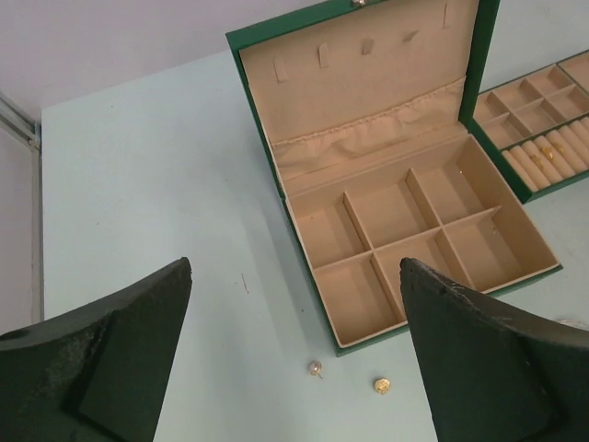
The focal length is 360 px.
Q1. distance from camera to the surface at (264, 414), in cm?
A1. It's 36.3 cm away.

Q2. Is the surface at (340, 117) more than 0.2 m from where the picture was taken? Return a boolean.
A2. true

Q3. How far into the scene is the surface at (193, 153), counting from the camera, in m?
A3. 0.510 m from the camera.

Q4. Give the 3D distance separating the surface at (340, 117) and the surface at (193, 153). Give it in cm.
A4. The distance is about 23.9 cm.

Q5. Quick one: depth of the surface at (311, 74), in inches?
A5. It's about 12.7 in away.

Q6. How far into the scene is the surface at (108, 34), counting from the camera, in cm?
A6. Around 50.4 cm.

